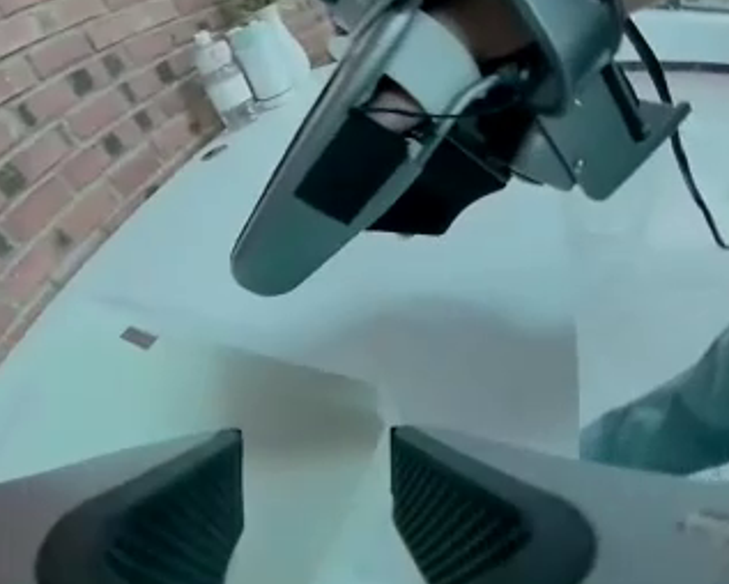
Which one is more distant from the lens: the spot at [58, 343] or the spot at [123, 100]?
Answer:
spot at [123, 100]
The spot at [426, 375] or the spot at [189, 272]: which one is nearer the camera?
Answer:
spot at [426, 375]
Can you tell if the spot at [95, 171] is closer to the camera than the spot at [359, 49]? Write 1 for yes and 0 for no.
Answer:
0
What is the distance between the spot at [189, 272] and the spot at [58, 343], measured point to point, in mm?
Answer:
190
What's the range from the camera to the spot at [33, 270], in mm?
Answer:
353
